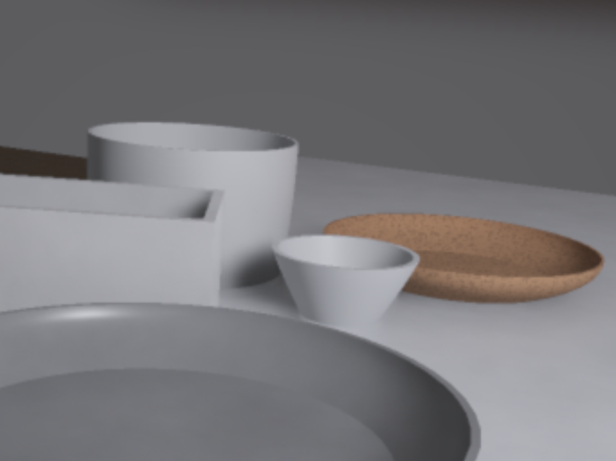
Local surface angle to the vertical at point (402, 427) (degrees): 54
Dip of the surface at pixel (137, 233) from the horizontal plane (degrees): 90
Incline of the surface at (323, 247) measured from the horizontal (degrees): 65
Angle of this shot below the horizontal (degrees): 12
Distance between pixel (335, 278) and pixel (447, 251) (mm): 232
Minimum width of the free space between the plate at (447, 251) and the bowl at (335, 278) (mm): 10
